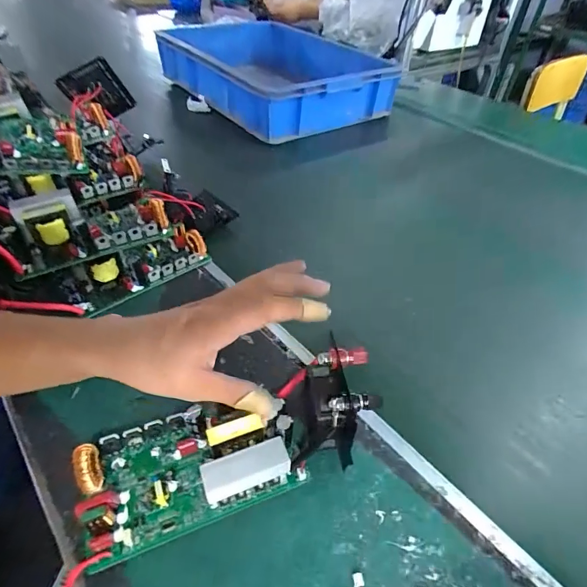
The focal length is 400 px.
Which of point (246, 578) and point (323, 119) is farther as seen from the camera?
point (323, 119)

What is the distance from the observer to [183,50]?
1.105 metres

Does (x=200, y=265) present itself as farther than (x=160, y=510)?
Yes

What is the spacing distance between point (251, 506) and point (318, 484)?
0.062 m

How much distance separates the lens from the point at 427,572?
314 mm

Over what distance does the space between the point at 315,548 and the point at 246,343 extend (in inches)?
9.01

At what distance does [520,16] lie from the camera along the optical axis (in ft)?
6.897

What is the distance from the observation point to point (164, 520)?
33.1cm

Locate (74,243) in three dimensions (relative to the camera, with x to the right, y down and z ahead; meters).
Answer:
(-0.271, -0.063, 0.494)

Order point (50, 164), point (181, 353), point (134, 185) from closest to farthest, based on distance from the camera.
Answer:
point (181, 353) → point (50, 164) → point (134, 185)

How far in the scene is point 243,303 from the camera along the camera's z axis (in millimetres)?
280

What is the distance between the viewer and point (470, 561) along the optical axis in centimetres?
32.0

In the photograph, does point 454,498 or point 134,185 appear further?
point 134,185

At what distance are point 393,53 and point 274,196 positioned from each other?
0.752 metres

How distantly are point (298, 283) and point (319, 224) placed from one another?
766 mm

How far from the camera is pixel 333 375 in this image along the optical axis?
1.205ft

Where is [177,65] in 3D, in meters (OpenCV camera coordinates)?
(-0.336, -0.664, 1.161)

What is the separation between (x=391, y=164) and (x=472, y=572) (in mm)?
822

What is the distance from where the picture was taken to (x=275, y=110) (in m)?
0.859

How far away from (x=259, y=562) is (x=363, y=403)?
0.150 metres

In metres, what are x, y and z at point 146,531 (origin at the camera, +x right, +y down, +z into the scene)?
(-0.121, 0.195, 0.325)

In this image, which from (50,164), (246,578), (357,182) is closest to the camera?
(246,578)

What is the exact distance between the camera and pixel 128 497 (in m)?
0.344
